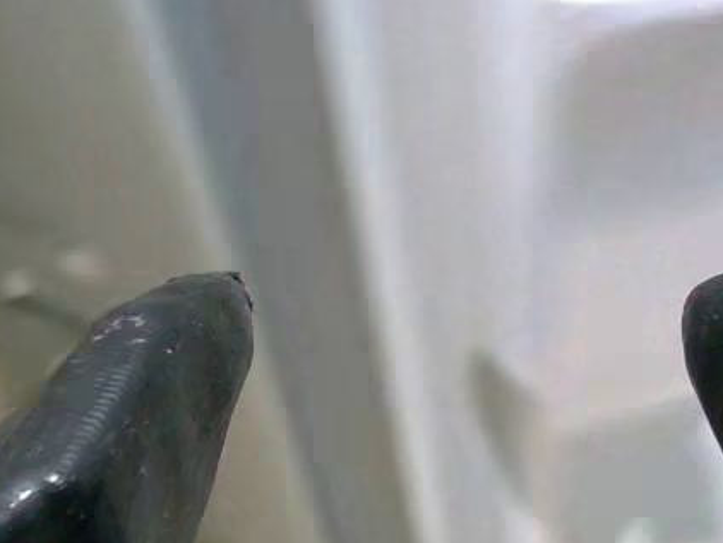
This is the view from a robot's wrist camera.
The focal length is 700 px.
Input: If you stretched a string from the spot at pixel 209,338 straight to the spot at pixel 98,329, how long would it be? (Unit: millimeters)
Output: 13 millimeters
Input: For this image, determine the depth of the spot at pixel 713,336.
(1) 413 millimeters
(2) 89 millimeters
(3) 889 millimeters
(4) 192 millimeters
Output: (2) 89 millimeters
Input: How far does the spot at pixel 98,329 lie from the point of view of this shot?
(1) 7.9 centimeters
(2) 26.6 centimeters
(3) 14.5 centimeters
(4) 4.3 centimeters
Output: (1) 7.9 centimeters
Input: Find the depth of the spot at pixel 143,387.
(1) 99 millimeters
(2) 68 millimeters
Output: (2) 68 millimeters
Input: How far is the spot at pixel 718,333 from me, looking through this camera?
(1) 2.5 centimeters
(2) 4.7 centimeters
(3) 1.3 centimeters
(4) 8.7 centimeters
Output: (4) 8.7 centimeters
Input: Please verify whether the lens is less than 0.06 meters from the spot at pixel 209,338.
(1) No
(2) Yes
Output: (1) No
